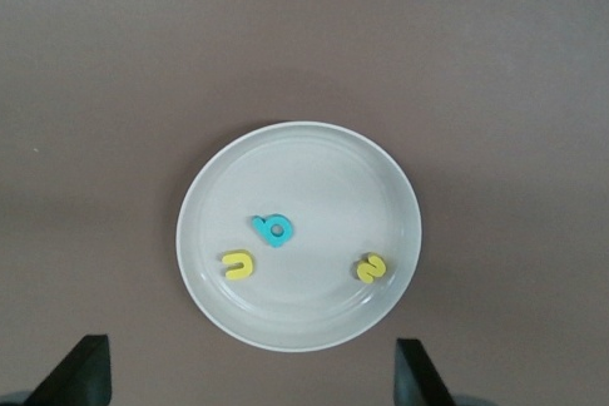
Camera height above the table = 389 mm.
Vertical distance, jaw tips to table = 243 mm.
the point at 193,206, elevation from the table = 18 mm.
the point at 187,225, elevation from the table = 18 mm.
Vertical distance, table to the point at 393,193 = 16 mm.
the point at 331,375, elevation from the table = 0 mm.
